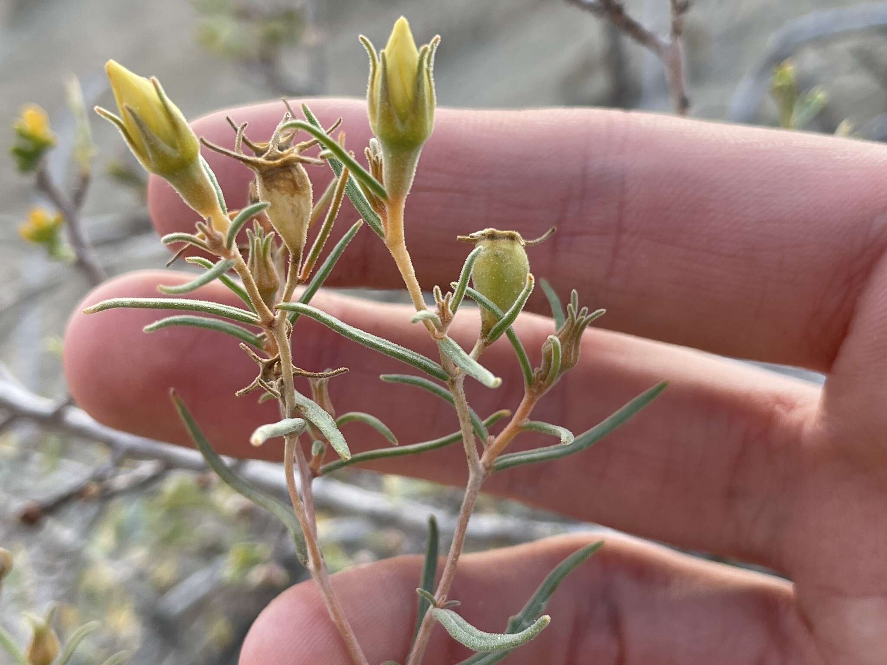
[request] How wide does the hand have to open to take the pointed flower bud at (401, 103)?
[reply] 0.5 cm or so.
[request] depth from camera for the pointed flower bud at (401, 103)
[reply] 7.6 cm or so.
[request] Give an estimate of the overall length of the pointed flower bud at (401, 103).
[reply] Maybe 1.4 cm.
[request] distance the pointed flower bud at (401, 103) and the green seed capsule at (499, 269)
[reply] Looks like 1.9 cm.
